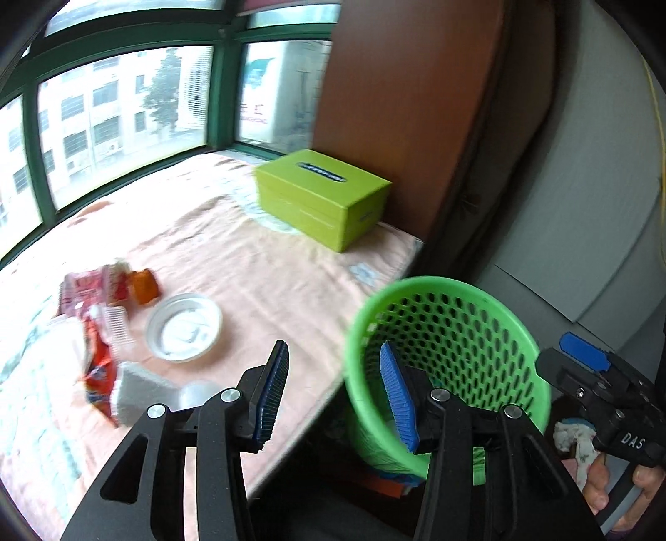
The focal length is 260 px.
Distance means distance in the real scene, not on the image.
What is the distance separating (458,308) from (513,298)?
0.47 meters

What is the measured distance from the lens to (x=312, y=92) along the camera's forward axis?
922mm

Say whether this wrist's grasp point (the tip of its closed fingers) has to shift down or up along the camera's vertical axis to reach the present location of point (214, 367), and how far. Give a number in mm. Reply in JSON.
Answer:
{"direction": "down", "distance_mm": 55}

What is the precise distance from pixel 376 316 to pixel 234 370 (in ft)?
0.56

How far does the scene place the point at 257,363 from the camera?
256mm

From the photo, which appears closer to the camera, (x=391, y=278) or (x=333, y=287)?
(x=333, y=287)

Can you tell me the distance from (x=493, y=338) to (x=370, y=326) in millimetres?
203

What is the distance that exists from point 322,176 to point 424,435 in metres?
0.41

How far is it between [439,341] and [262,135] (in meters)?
1.03

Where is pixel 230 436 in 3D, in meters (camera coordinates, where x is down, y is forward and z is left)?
(0.044, 0.060, 0.029)

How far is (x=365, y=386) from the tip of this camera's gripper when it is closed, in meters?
0.10

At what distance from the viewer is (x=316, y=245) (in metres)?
0.42

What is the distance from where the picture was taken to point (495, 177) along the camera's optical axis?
577mm

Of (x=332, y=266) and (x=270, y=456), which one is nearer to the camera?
(x=270, y=456)

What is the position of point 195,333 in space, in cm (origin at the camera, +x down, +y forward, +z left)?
(5.8, 26.1, 15.7)

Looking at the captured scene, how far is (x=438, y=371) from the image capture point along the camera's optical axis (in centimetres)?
42.5

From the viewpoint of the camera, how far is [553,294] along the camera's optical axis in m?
0.55

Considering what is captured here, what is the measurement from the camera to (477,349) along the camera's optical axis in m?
0.35

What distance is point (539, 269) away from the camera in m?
0.54

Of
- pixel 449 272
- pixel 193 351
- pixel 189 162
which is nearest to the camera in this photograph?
pixel 193 351

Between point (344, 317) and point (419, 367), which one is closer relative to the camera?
point (344, 317)

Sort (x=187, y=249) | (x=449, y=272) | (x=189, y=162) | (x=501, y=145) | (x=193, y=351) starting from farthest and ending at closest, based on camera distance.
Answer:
(x=449, y=272)
(x=189, y=162)
(x=501, y=145)
(x=187, y=249)
(x=193, y=351)

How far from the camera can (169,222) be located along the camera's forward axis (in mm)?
403

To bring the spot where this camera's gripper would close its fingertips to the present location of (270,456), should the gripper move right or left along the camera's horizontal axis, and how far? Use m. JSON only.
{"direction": "left", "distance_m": 0.056}

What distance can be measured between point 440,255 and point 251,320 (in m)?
0.71

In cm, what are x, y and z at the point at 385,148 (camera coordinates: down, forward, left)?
(-24.8, 42.0, -9.8)

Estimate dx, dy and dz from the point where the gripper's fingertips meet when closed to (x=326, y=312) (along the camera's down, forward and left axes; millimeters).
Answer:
(2, 189, 7)
